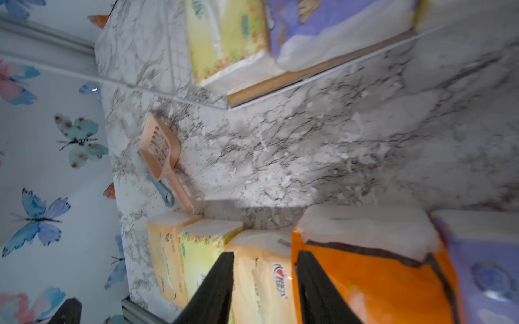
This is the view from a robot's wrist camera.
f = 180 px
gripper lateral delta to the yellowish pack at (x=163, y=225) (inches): left 6.0
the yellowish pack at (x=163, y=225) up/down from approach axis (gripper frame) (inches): down 4.7
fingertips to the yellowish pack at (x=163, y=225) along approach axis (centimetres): 14.4
